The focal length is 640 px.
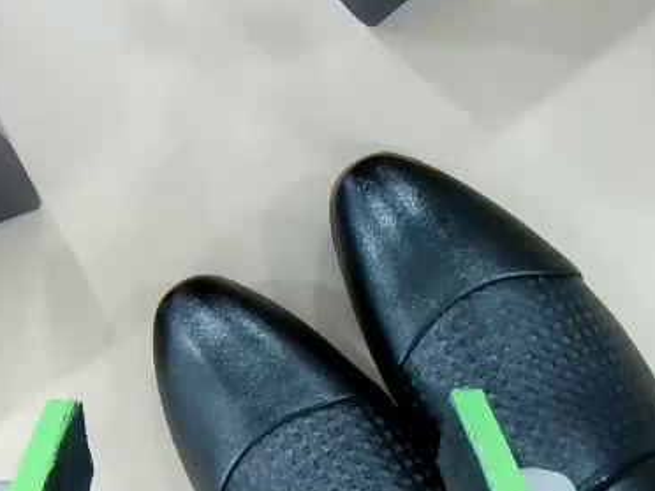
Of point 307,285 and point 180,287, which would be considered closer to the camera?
point 180,287

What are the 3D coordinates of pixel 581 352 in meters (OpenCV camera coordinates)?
(0.085, 0.036, 0.200)

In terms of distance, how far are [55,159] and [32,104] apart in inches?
1.19

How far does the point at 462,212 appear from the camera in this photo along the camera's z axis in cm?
22.0

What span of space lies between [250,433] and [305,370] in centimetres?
2.8

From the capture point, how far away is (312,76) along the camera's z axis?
10.40 inches

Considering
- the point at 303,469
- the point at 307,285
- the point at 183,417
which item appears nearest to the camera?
the point at 303,469

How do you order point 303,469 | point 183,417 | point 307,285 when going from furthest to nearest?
point 307,285 → point 183,417 → point 303,469

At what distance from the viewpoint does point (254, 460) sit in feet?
0.669

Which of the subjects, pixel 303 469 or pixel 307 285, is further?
pixel 307 285

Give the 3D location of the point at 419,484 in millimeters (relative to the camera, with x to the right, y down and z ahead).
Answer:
(30, 74, 188)

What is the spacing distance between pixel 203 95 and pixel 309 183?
0.196 ft

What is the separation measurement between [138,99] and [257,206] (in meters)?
0.072

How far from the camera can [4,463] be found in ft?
0.809

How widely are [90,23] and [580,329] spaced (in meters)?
0.243

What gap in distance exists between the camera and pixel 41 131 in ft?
0.861

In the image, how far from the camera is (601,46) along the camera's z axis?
26.5 centimetres

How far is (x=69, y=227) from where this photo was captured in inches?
10.15

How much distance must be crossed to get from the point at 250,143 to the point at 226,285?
2.68 inches

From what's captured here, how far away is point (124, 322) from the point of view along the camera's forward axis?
253 millimetres

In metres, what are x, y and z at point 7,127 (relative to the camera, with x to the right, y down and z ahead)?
(-0.145, -0.054, 0.263)

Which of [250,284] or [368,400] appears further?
[250,284]

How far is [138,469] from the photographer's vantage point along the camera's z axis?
24.6cm
